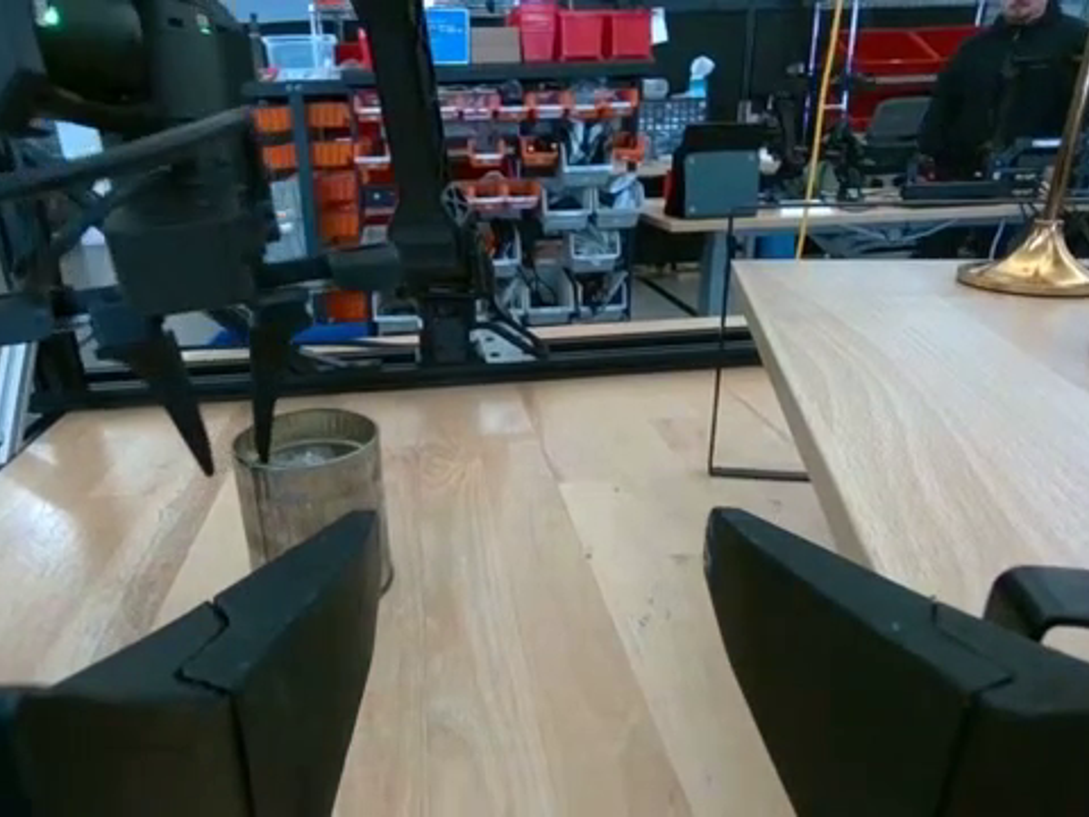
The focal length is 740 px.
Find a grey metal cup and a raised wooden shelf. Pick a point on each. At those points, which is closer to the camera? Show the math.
Grey metal cup: pixel (314, 486), depth ~ 34.9 cm
Raised wooden shelf: pixel (922, 386), depth ~ 24.2 cm
Depths: 24.2 < 34.9
Closer to the camera: raised wooden shelf
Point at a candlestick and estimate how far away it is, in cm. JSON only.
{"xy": [1040, 271], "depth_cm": 34.7}
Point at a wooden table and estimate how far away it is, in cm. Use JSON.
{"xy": [559, 570], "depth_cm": 40.9}
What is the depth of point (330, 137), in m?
2.386
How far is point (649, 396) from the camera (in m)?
0.650
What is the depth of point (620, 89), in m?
2.076
